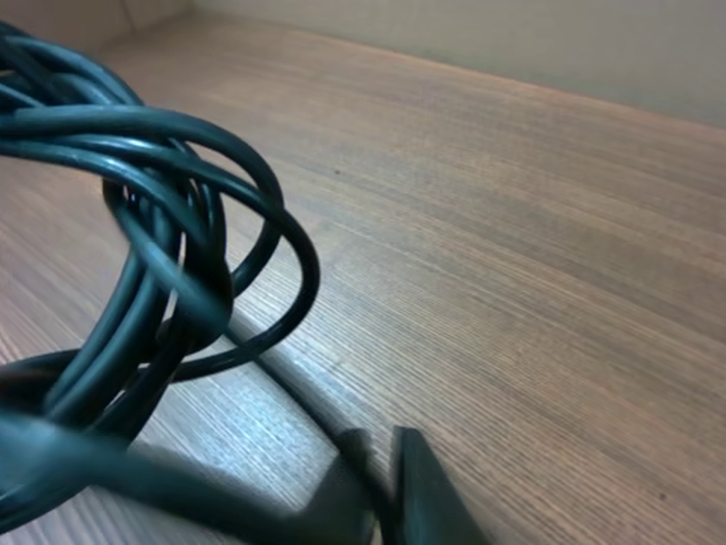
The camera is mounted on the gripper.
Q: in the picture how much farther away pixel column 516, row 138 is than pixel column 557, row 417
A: About 18.6 centimetres.
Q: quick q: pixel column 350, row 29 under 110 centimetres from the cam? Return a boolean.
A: True
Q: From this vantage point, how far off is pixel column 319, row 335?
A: About 31.7 centimetres.
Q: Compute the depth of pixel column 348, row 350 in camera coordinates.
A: About 30.6 centimetres.
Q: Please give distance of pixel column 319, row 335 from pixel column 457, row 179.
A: About 18.6 centimetres.
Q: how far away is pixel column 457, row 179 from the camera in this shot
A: About 41.1 centimetres.
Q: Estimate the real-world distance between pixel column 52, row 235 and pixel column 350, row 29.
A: About 44.0 centimetres.
